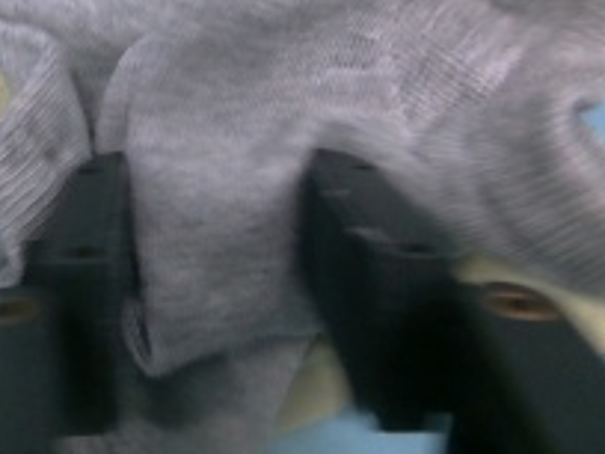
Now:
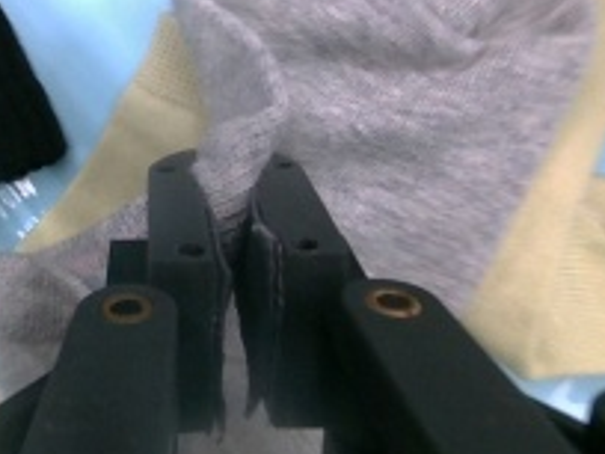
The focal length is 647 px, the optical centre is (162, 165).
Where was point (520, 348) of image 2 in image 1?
hidden
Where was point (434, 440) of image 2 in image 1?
on the gripper
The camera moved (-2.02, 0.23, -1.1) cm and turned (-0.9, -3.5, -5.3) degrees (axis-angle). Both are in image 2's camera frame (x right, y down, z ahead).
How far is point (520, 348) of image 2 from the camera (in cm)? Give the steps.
In image 1: hidden, so can't triangulate
Depth by eye ≈ 10.3 cm
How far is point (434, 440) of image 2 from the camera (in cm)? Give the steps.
In image 1: it moves with the camera, so can't triangulate
Depth by eye ≈ 5.1 cm
